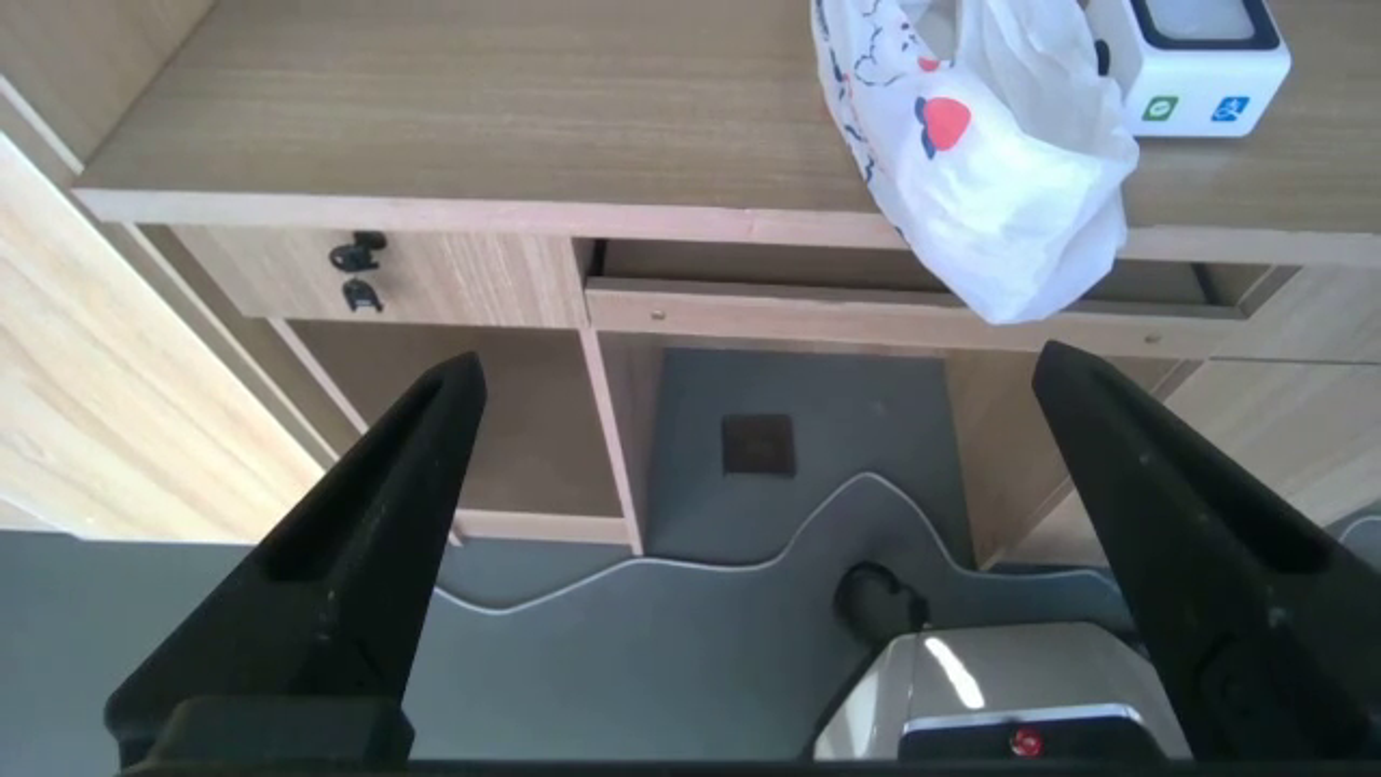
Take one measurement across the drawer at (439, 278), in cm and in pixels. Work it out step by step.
Actual span ≈ 27.0 cm
Endpoints: (209, 271), (582, 283)
Apparent span = √((582 − 209)² + (283 − 271)²) = 373 px
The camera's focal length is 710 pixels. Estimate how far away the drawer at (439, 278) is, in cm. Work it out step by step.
Depth = focal length × actual span ÷ apparent span = 710 × 27.0 ÷ 373 = 51.4 cm
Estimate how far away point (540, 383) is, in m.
1.002
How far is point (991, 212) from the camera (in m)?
0.331
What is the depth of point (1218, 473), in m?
0.093
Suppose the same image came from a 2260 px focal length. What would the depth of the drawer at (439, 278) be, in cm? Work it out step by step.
Depth = focal length × actual span ÷ apparent span = 2260 × 27.0 ÷ 373 = 163.6 cm
